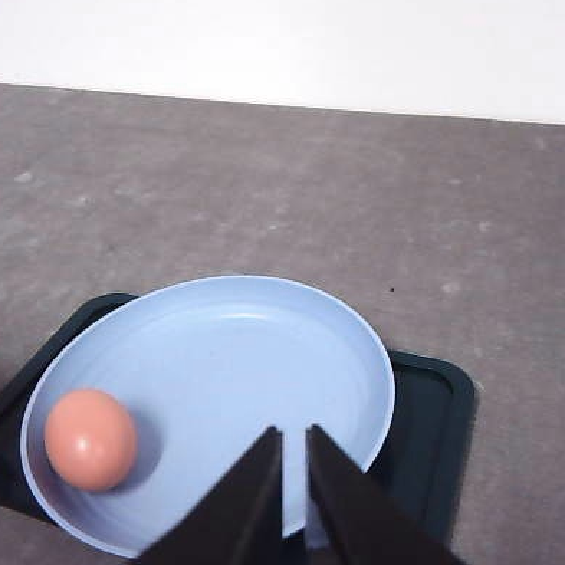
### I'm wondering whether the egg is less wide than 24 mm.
nope

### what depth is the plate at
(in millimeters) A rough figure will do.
402 mm

